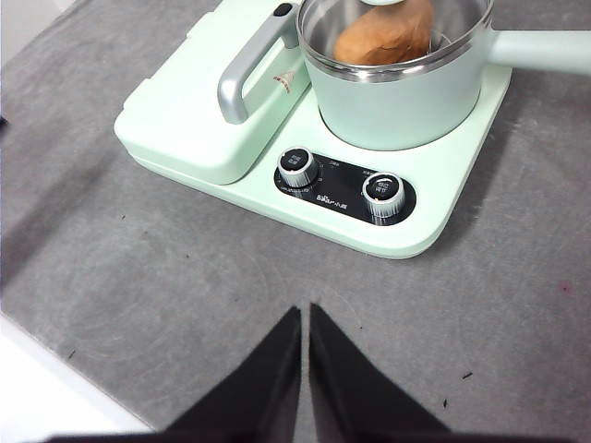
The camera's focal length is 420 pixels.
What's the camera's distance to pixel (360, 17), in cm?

35.0 cm

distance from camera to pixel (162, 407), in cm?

36.2 cm

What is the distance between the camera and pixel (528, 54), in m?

0.318 m

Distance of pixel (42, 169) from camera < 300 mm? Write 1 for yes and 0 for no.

0

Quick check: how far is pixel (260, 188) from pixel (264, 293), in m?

0.100 m

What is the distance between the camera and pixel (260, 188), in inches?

15.3 in

